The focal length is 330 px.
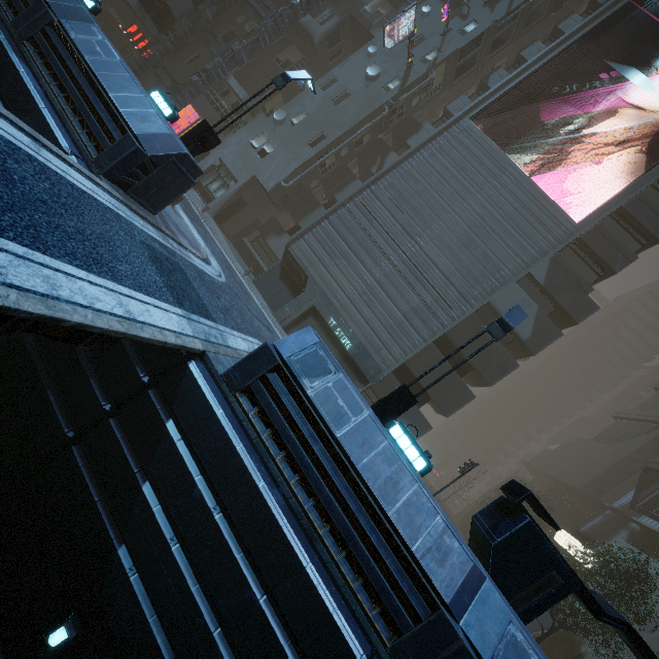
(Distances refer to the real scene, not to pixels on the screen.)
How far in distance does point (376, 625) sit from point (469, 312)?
1381 centimetres

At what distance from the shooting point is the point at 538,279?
19.2 metres

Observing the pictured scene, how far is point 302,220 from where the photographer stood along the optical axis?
22.2 meters

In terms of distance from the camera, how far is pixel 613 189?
112 feet

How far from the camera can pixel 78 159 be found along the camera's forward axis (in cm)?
801

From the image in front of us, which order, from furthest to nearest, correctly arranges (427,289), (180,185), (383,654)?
(427,289)
(180,185)
(383,654)

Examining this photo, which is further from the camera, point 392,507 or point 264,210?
point 264,210

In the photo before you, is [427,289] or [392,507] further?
[427,289]

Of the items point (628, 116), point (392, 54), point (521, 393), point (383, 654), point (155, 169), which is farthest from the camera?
point (521, 393)

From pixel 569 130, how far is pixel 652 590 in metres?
39.1

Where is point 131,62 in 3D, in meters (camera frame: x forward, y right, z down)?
(22.16, -13.33, -17.97)

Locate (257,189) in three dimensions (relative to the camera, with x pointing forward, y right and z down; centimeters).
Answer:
(2303, -500, -975)

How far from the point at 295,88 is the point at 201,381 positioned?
27.1m

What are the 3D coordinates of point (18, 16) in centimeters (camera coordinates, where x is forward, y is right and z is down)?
(959, -907, -910)

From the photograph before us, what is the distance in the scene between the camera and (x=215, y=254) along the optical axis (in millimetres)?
14938

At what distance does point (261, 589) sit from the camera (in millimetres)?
5523

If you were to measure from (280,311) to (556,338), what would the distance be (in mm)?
15493

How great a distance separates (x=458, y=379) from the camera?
62.0 feet

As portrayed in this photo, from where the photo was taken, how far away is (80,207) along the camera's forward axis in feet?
19.7

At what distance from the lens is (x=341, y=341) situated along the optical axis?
680 inches

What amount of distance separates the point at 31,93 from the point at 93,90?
1.38 m

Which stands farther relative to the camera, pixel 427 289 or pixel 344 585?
pixel 427 289

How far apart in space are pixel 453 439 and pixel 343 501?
77.3m
